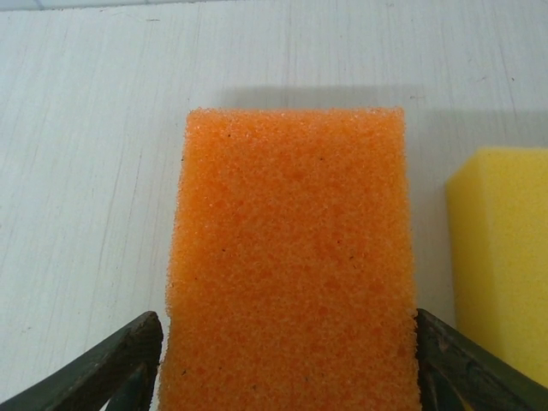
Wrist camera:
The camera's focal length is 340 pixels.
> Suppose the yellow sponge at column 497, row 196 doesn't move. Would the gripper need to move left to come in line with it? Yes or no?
No.
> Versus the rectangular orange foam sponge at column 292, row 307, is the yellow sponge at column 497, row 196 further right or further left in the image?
right
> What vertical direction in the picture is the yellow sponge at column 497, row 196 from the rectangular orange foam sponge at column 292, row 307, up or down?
up
